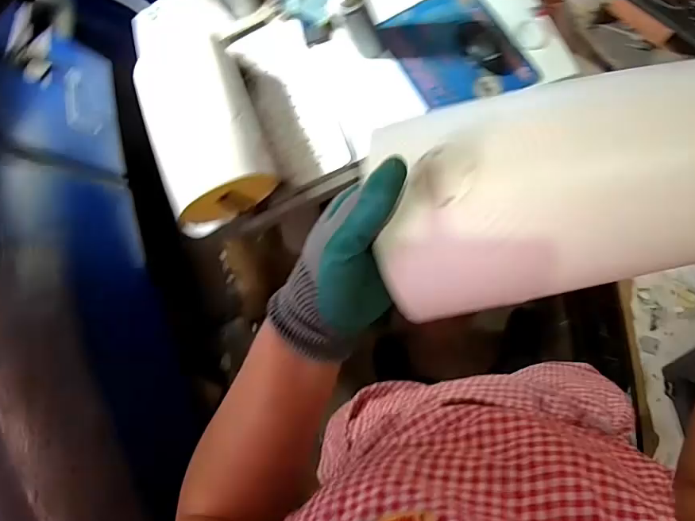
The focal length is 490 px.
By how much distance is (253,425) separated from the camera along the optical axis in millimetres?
347

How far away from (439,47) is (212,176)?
18.81 inches

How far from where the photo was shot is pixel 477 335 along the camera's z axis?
139.7 centimetres

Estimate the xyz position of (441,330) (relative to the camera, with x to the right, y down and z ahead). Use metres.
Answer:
(0.277, 0.210, 1.428)

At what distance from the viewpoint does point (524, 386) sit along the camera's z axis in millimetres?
505

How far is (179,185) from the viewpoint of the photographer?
0.68 m

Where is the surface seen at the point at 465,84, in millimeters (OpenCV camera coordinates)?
(199, -314, 809)

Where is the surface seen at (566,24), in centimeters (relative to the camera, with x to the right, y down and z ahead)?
(44.4, -51.0, 87.6)

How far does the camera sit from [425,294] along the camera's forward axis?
33.7 cm

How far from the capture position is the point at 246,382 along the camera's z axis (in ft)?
1.17

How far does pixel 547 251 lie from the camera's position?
0.980ft

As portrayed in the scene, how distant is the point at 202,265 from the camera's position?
5.601 feet

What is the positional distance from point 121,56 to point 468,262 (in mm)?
948

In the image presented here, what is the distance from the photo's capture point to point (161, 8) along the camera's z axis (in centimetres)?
96.9
